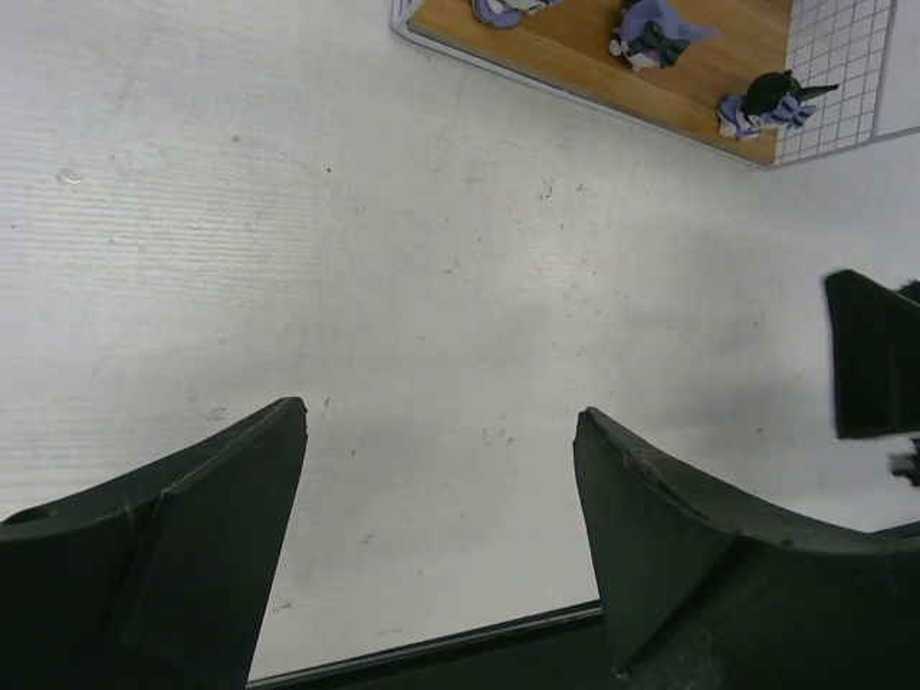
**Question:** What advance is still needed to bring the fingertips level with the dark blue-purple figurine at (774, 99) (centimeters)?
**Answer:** 26 centimeters.

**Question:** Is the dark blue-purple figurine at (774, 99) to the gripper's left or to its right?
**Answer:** Right.

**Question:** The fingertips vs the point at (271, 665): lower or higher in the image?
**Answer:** Higher.

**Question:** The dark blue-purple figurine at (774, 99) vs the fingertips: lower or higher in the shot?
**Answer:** Higher.

